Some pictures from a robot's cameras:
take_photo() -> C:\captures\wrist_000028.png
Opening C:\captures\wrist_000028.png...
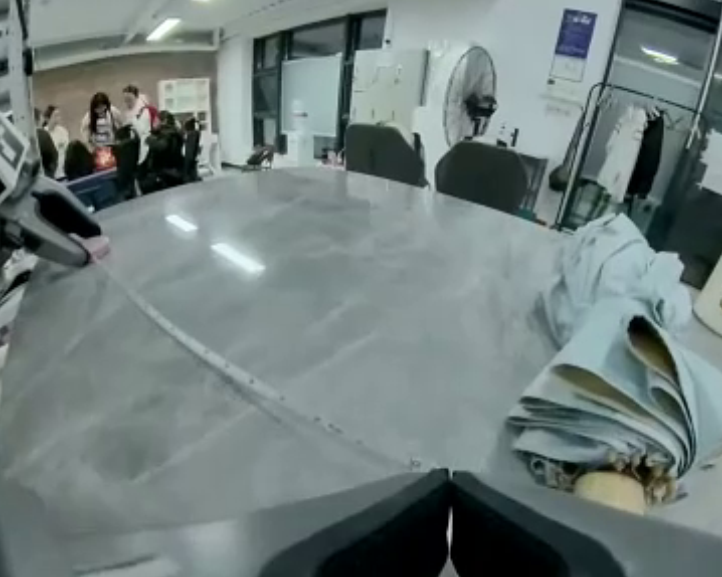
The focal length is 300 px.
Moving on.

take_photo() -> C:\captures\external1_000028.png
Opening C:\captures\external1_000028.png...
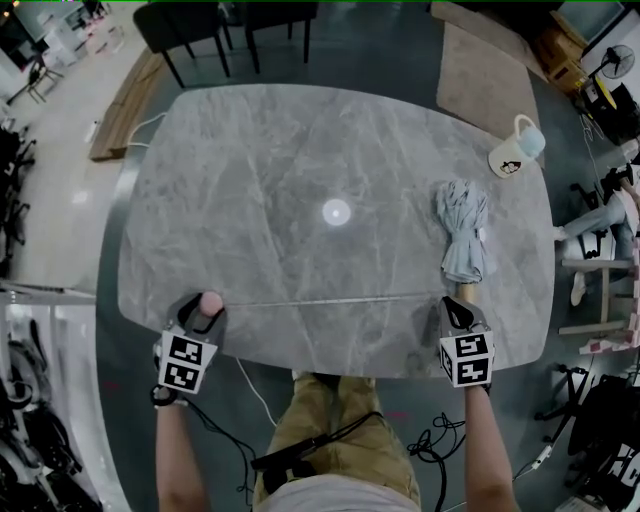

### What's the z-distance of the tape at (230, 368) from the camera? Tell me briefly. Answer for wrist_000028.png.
Approximately 0.2 metres.

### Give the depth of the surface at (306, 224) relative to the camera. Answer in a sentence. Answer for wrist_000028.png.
The camera is 0.4 metres from the surface at (306, 224).

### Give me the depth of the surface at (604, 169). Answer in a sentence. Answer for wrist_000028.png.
It's roughly 2.0 metres from the lens.

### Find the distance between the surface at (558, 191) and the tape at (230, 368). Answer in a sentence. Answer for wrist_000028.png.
That's roughly 3.0 metres.

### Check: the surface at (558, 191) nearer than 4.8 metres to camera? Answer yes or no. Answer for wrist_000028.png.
Yes.

